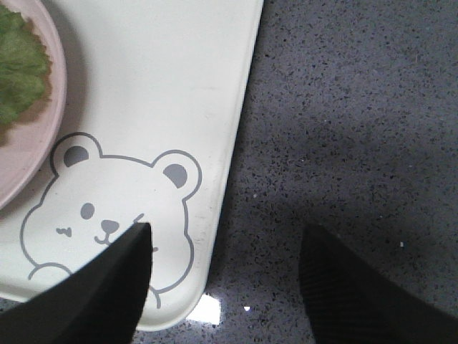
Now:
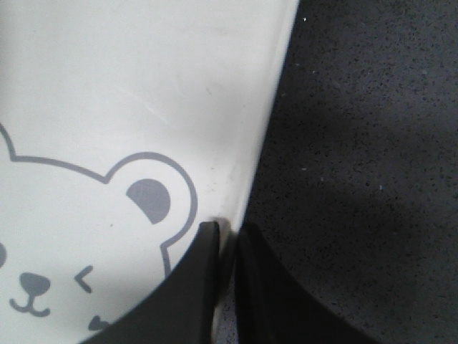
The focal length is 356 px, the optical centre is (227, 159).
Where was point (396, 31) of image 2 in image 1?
[410, 79]
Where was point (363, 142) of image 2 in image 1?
[381, 196]
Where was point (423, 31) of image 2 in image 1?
[437, 78]
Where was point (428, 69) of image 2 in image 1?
[445, 117]
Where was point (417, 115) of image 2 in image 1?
[437, 165]
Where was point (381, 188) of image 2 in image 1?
[403, 245]
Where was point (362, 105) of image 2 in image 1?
[378, 156]
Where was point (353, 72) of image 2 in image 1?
[366, 121]
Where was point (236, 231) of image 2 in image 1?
on the gripper
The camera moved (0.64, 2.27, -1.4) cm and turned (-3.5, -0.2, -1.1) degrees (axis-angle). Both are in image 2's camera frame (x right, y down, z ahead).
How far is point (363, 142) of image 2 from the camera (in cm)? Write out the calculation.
In image 1: (381, 196)
Lens distortion: small
Corrected for the turn = (381, 196) rotated by (3.5, 0.2, 1.1) degrees = (381, 177)
Shift in y = 177 − 142 = 35 px
Pixels from centre = 177 − 159 = 18 px
Depth = (focal length × move down − pixels from centre × move ahead) / shift = (356 × 2.27 − 18 × (-1.4)) / 35 = (808.12 − (-25.2)) / 35 = 833.32 / 35 = 23.8 cm
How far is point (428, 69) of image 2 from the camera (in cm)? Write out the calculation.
In image 1: (445, 117)
Lens distortion: small
Corrected for the turn = (445, 117) rotated by (3.5, 0.2, 1.1) degrees = (450, 99)
Shift in y = 99 − 69 = 30 px
Pixels from centre = 99 − 159 = -60 px
Depth = (focal length × move down − pixels from centre × move ahead) / shift = (356 × 2.27 − (-60) × (-1.4)) / 30 = (808.12 − 84) / 30 = 724.12 / 30 = 24.1 cm
